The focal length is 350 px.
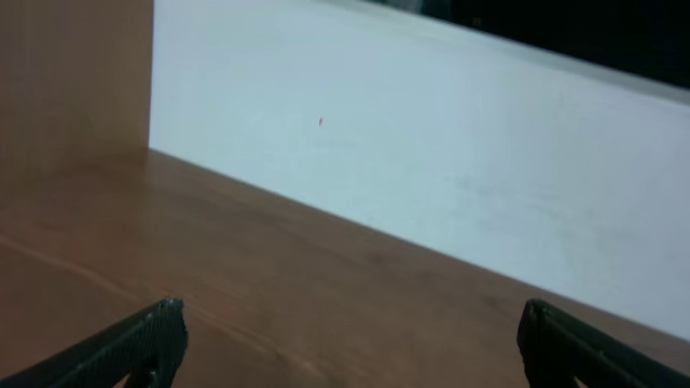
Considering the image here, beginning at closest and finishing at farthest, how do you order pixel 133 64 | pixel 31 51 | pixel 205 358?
1. pixel 205 358
2. pixel 31 51
3. pixel 133 64

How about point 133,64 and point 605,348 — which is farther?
point 133,64

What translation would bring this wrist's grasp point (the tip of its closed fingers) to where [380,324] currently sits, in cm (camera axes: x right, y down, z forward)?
(4.2, 13.2, 35.0)

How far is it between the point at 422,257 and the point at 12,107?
64.6 cm

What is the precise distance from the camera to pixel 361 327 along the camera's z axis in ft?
1.420

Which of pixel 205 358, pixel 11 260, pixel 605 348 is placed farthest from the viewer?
pixel 11 260

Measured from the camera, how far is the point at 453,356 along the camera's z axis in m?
0.432

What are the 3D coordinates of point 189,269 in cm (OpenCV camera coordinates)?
(-20.0, 9.5, 44.1)

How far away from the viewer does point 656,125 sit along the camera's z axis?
1.656ft

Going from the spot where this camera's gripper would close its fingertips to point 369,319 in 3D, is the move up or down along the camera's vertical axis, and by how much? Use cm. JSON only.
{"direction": "down", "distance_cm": 12.7}

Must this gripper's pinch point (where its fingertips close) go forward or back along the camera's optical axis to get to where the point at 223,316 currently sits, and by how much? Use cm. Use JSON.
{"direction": "forward", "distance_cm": 29.7}

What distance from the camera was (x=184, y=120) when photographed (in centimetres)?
67.0

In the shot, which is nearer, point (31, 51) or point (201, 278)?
point (201, 278)

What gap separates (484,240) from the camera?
0.624 metres

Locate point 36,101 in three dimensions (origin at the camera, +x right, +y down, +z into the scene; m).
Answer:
(-0.439, -0.131, 0.488)

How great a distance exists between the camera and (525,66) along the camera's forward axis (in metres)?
0.514

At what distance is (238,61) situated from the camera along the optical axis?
23.84 inches

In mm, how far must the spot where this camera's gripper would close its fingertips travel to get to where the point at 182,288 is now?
378

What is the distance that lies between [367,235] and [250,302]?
27.2cm

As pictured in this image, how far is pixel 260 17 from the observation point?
1.873ft

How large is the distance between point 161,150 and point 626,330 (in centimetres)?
92.4

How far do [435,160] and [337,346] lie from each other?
34.1cm

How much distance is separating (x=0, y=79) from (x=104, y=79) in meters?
0.137

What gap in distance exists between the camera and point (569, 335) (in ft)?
0.238

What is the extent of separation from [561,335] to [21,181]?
2.236 feet

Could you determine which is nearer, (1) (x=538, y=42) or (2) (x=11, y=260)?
(2) (x=11, y=260)

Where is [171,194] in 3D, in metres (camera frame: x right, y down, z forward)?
(-0.296, -0.001, 0.588)
